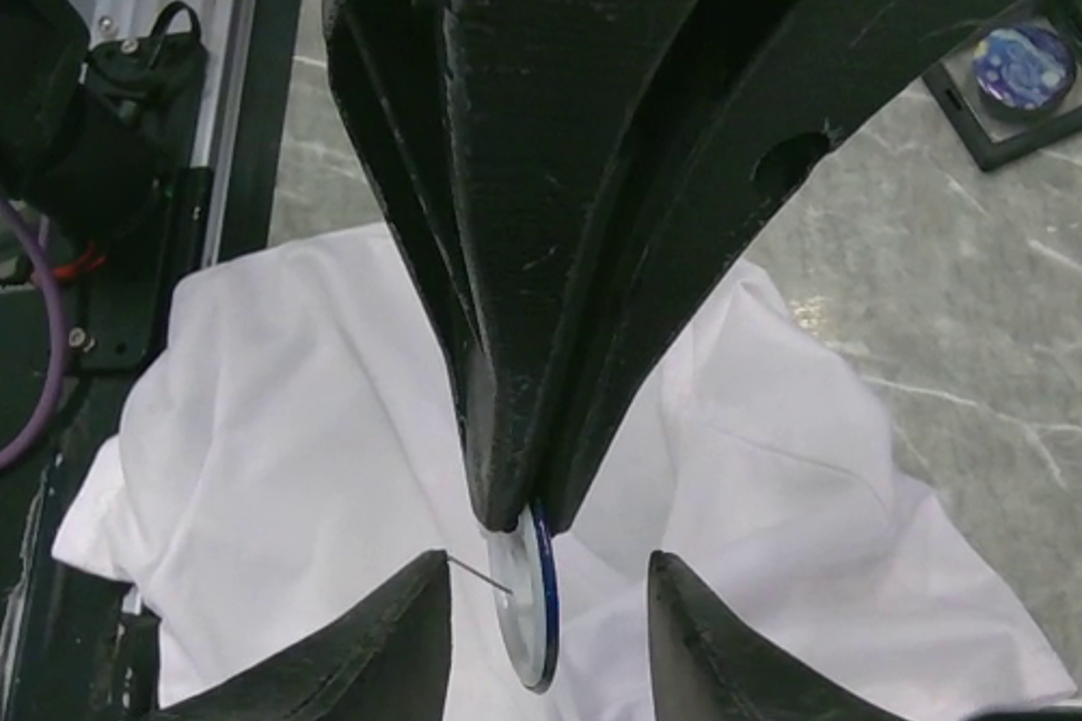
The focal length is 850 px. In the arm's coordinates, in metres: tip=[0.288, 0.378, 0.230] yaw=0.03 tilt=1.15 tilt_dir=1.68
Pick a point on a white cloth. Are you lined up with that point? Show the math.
White cloth: at (283, 465)
Spot straight below the gripper: (546, 571)
Error right in the picture ≈ -0.169 m
Error up in the picture ≈ 0.082 m
Picture right, in the arm's axes = (cos(yaw), sin(yaw)) = (cos(0.03), sin(0.03)) = (1.000, 0.030)
Picture up, in the arm's axes = (-sin(yaw), cos(yaw)) = (-0.030, 1.000)
Move = error right × picture right + error up × picture up = -0.169 × (1.000, 0.030) + 0.082 × (-0.030, 1.000) = (-0.171, 0.077) m
New position = tip + move = (0.288, 0.378) + (-0.171, 0.077) = (0.117, 0.455) m
Distance to move = √((-0.171)² + 0.077²) = 0.188 m
Lined up (within 0.02 m)? 0.188 ≥ 0.02, so no
